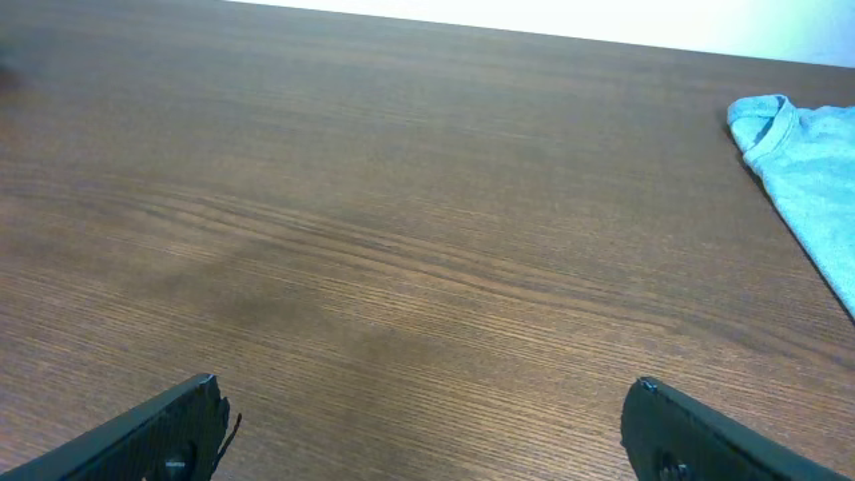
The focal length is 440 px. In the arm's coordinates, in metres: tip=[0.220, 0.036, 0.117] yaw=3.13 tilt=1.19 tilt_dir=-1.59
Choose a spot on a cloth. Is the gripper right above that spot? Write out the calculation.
Cloth: pixel (794, 140)
Where the gripper would land: below the image
Gap right in the image ≈ 0.320 m
Gap up in the image ≈ 0.281 m
Image right, in the arm's axes = (cos(yaw), sin(yaw)) = (cos(3.13), sin(3.13)) = (-1.000, 0.012)
Image up, in the arm's axes = (-sin(yaw), cos(yaw)) = (-0.012, -1.000)
Move = gap right · image right + gap up · image up = 0.320 · (-1.000, 0.012) + 0.281 · (-0.012, -1.000) = (-0.323, -0.277) m
Target = tip + move = (0.220, 0.036) + (-0.323, -0.277) = (-0.103, -0.241) m
Distance to move = √((-0.323)² + (-0.277)²) = 0.426 m
Lined up (within 0.02 m)? 0.426 ≥ 0.02, so no
